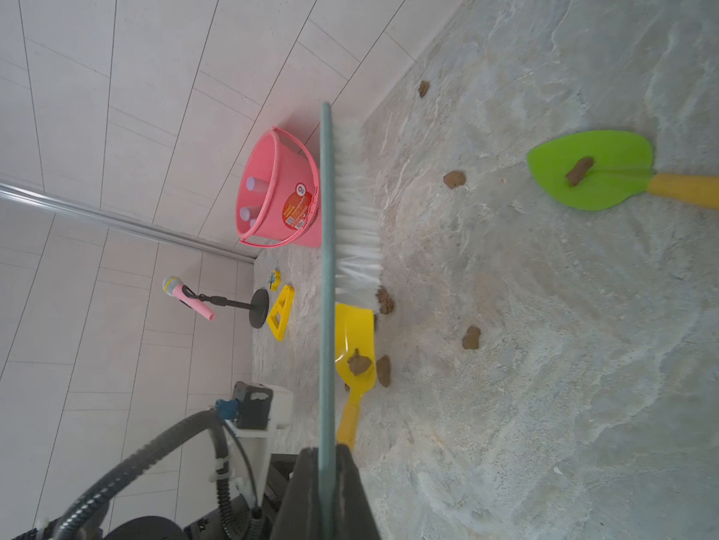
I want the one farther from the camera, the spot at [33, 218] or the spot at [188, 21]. spot at [33, 218]
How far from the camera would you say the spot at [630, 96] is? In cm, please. 33.1
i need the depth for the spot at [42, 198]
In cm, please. 69.7
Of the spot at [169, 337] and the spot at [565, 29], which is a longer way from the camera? spot at [169, 337]
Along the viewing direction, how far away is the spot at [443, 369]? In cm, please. 40.9
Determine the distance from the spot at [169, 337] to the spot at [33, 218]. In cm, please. 43.8
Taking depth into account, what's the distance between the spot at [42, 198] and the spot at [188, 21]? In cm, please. 61.9
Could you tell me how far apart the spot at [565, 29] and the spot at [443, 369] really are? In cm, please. 39.5
